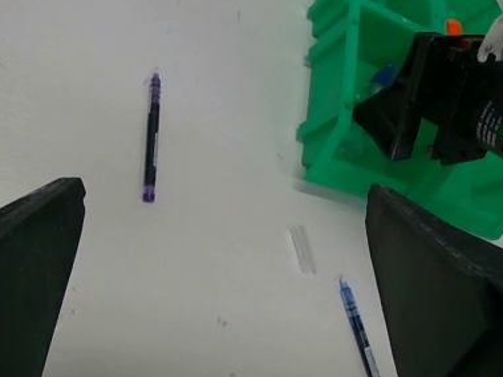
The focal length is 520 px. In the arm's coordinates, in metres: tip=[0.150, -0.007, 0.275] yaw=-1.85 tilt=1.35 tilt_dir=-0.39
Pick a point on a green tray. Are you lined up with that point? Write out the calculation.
Green tray: at (365, 27)
Where the gripper would land if it went straight down: (61, 300)
Offset right in the image ≈ 0.243 m
Offset up in the image ≈ 0.274 m
Image right, in the arm's axes = (cos(yaw), sin(yaw)) = (cos(-1.85), sin(-1.85)) = (-0.276, -0.961)
Image up, in the arm's axes = (-sin(yaw), cos(yaw)) = (0.961, -0.276)
Move = offset right × image right + offset up × image up = 0.243 × (-0.276, -0.961) + 0.274 × (0.961, -0.276) = (0.196, -0.309) m
Target = tip + move = (0.150, -0.007) + (0.196, -0.309) = (0.346, -0.316) m
Distance to move = √(0.196² + (-0.309)²) = 0.366 m
Lined up (within 0.02 m)? 0.366 ≥ 0.02, so no
